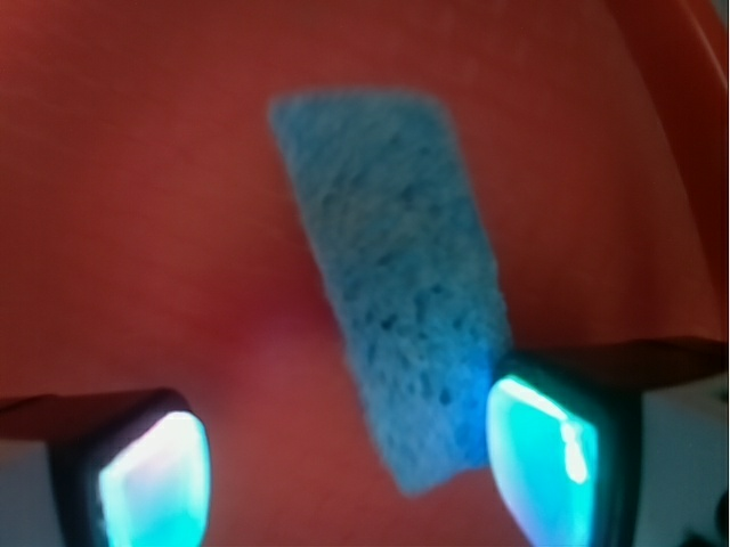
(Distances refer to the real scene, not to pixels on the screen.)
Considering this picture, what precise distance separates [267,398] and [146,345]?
0.03m

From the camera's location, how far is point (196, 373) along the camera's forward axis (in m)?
0.09

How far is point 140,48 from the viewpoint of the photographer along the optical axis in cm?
8.2

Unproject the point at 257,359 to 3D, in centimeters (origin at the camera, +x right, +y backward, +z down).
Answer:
(-2.0, -8.5, 1.8)

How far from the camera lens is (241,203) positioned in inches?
3.27

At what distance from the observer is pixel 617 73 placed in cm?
7.8

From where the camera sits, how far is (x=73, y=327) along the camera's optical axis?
8.7 centimetres

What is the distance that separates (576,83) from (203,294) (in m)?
0.10

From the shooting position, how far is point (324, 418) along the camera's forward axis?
0.09 meters

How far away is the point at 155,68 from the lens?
0.08 m

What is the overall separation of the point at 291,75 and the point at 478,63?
4.1 cm

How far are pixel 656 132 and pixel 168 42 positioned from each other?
113 mm

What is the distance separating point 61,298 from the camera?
86 mm

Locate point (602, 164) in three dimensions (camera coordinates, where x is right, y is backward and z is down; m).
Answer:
(0.057, -0.080, -0.025)

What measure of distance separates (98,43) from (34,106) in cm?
2.2

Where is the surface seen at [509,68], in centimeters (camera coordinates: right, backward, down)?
(3.6, -7.9, -4.6)

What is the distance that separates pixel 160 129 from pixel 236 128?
1.8 cm

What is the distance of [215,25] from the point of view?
0.266ft
